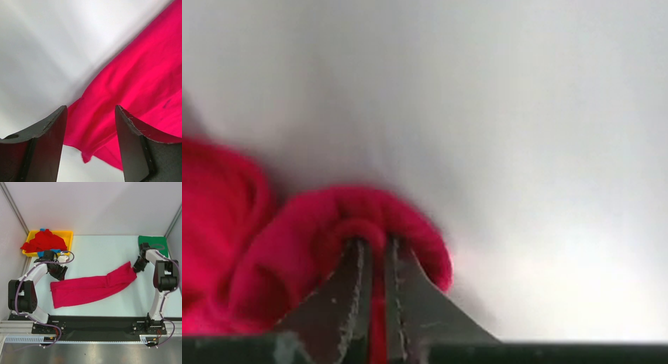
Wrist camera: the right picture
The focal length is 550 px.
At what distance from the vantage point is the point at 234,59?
113mm

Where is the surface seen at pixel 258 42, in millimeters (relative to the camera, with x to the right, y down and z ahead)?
(-34, -28, 110)

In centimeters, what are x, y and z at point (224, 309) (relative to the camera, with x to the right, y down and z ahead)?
(-5.7, 3.7, 15.2)

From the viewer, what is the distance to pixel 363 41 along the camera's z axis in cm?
10.9

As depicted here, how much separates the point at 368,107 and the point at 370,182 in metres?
0.023

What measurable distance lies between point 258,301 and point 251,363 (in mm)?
117

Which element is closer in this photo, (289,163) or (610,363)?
(610,363)

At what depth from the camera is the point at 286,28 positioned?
0.353 ft

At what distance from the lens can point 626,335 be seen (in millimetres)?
165

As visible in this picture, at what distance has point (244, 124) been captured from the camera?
125 mm

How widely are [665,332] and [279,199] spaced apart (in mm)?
117

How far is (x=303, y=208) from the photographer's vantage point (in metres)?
0.142

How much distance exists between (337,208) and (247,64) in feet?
0.148

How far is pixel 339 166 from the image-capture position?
133mm

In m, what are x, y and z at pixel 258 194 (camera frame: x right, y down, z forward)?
(-0.044, 0.003, 0.143)

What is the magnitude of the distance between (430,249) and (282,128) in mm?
50

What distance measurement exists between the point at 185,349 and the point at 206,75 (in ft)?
0.305

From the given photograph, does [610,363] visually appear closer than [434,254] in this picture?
Yes

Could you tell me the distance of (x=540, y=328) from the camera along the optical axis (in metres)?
0.168

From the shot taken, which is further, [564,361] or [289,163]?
[289,163]

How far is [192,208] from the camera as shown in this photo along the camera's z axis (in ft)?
0.476
